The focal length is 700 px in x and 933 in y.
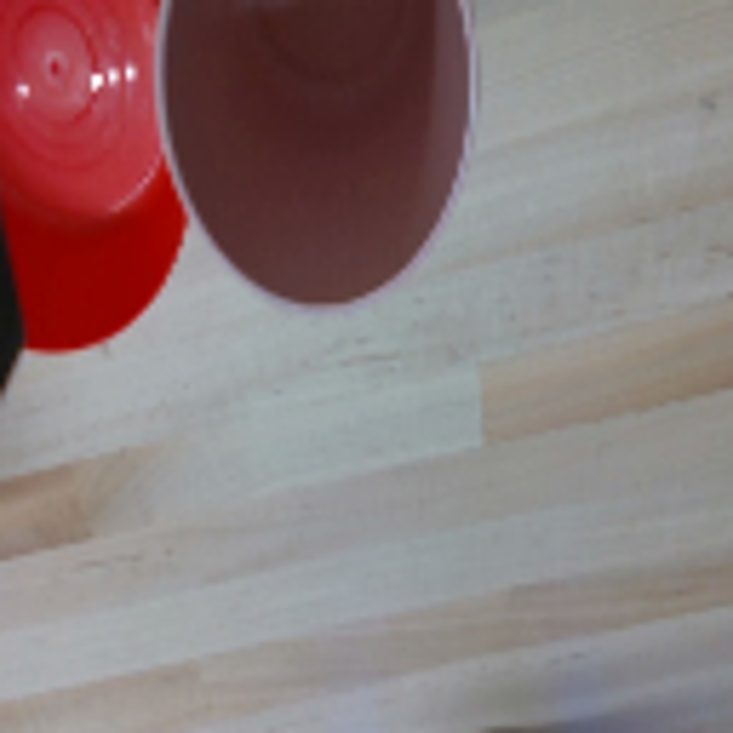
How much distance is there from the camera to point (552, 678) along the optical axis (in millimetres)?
401

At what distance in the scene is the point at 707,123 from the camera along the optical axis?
0.920 feet

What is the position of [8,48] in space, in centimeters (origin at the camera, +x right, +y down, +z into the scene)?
(-13.8, -9.1, 27.3)

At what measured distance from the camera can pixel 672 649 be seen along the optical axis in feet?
1.291

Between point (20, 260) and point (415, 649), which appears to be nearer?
point (20, 260)

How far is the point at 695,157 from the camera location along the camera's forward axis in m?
0.285

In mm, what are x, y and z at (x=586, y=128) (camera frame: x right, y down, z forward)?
(86, -70, 280)

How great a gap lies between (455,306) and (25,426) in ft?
0.668

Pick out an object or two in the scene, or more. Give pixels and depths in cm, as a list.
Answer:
- red bowl (88, 180): 29.2 cm
- pink mug (317, 140): 25.1 cm

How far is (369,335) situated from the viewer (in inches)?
12.40

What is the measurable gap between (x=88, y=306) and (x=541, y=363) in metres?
0.193

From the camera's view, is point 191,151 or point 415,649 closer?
point 191,151

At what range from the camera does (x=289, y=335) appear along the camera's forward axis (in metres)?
0.315

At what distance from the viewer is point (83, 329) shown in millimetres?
269

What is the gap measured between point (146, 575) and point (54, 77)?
0.189 metres

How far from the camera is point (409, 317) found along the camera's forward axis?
312 millimetres

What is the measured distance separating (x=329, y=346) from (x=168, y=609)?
0.491ft
